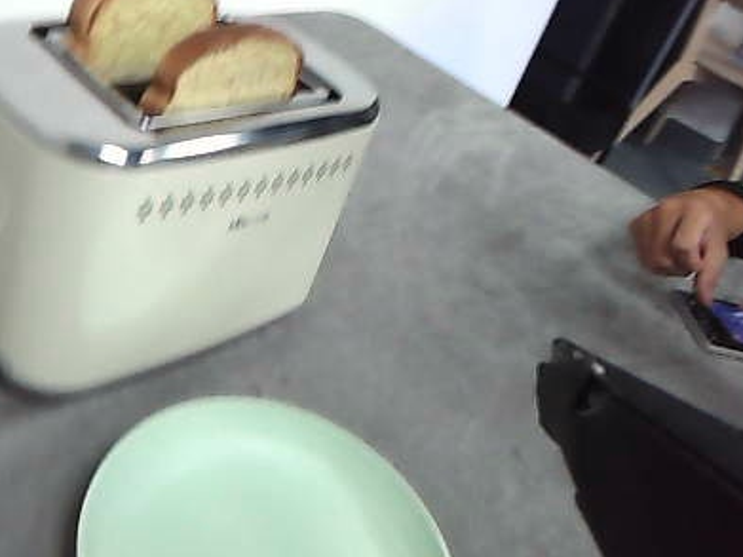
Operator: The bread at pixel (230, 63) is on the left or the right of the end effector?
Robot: left
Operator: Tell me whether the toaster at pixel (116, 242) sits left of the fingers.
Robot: yes
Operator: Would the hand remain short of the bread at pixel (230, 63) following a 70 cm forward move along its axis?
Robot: no
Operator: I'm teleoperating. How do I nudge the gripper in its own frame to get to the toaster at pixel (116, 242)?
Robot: left 7.2 cm / down 10.6 cm / forward 29.4 cm
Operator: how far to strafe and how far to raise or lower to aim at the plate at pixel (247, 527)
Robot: left 0.4 cm / down 26.0 cm
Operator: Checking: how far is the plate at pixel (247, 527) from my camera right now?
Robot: approx. 46.7 cm
